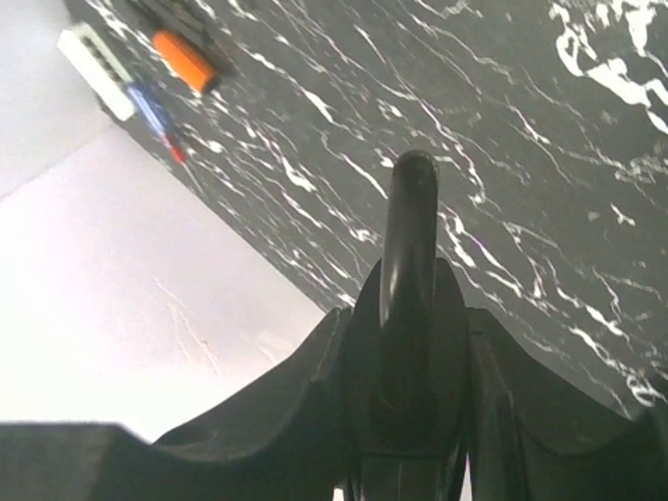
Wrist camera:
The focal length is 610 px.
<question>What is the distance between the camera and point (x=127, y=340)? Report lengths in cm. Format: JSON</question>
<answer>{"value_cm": 82.7}</answer>
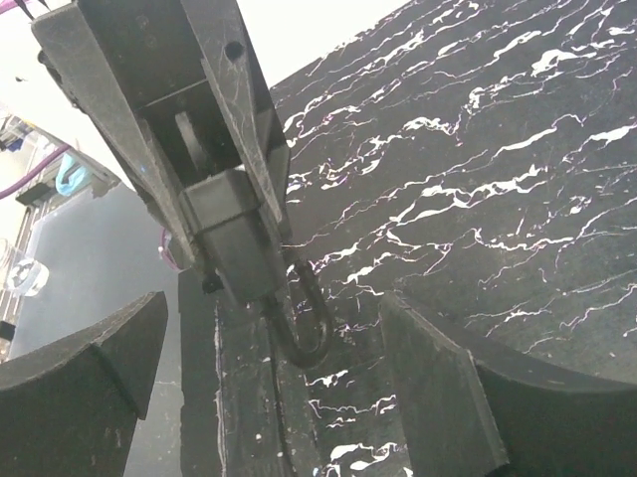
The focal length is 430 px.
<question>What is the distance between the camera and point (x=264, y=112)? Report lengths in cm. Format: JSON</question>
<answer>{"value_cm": 21.0}</answer>
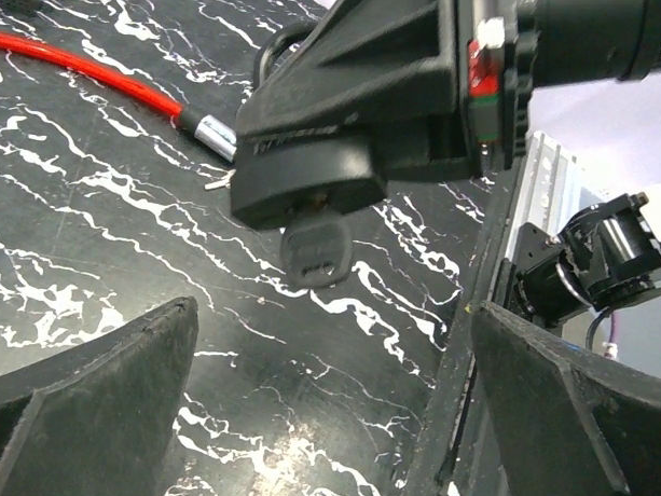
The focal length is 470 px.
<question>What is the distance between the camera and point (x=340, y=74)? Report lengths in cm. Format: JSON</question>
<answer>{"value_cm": 15.7}</answer>
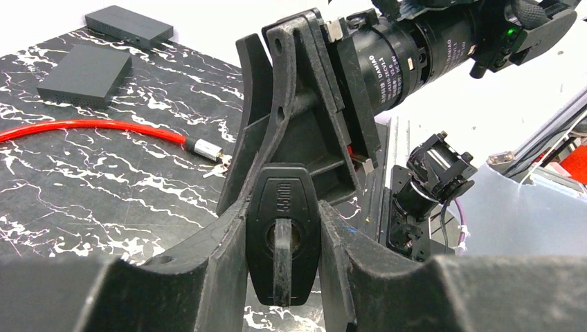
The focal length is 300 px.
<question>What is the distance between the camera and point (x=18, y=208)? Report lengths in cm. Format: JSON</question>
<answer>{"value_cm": 36.1}</answer>
